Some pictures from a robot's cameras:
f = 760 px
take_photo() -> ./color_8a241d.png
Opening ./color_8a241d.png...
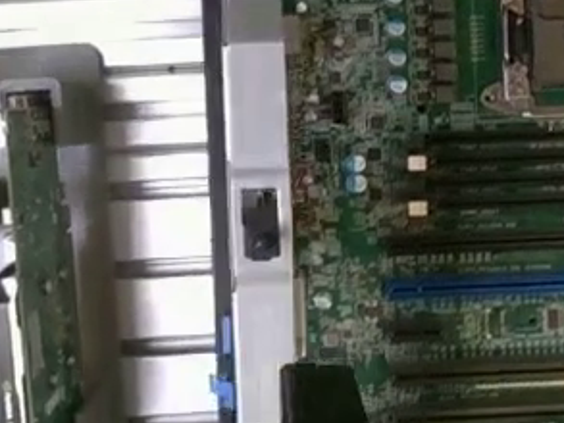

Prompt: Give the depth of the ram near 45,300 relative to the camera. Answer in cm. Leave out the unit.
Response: 32.3

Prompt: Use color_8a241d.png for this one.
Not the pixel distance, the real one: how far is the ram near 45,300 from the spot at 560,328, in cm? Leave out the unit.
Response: 23.9

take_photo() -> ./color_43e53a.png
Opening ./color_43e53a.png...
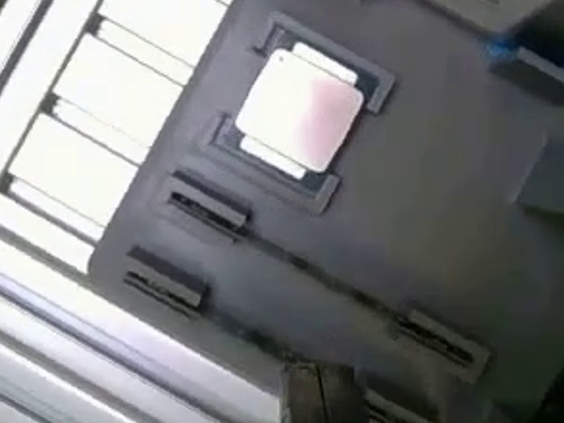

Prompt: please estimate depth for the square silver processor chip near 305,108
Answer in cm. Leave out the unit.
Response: 30.2

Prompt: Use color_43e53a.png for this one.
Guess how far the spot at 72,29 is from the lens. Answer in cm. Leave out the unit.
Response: 32.1

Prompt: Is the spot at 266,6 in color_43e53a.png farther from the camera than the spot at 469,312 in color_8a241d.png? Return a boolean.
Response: false

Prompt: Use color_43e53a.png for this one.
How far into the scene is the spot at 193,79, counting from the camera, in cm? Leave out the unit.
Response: 31.6

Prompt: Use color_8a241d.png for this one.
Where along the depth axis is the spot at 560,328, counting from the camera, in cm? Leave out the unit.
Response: 36.9

